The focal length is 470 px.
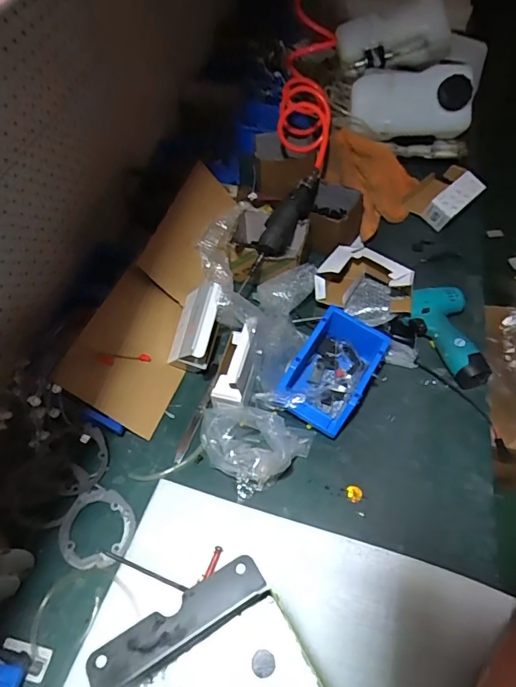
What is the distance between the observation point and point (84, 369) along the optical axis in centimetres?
70.6

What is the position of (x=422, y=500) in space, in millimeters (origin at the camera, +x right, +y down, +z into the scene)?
(239, 228, 677)

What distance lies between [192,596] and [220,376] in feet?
1.331

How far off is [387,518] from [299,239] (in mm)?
529

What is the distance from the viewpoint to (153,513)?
676 millimetres

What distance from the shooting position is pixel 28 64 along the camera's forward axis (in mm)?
645

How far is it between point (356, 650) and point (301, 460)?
252 millimetres

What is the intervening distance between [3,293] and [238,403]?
383 mm

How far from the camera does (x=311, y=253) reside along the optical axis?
0.974 m

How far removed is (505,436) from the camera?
141.8 centimetres

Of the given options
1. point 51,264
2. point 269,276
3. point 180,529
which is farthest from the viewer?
point 269,276

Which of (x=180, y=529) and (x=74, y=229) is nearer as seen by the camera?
(x=180, y=529)

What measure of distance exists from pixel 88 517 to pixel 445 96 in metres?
0.996

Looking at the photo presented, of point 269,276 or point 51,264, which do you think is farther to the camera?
point 269,276

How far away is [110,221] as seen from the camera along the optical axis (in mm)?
900

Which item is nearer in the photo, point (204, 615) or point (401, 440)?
point (204, 615)

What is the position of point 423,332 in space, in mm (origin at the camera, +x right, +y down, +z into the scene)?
(293, -20, 828)

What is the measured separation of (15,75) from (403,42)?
1010mm

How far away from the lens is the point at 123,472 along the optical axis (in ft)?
2.370

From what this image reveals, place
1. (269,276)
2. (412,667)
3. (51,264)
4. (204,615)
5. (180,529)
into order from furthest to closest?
1. (269,276)
2. (51,264)
3. (180,529)
4. (412,667)
5. (204,615)

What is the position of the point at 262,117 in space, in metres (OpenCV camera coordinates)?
(0.010, -0.527, 1.086)

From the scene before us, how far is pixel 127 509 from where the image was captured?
684 mm

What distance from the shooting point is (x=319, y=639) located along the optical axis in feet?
1.841
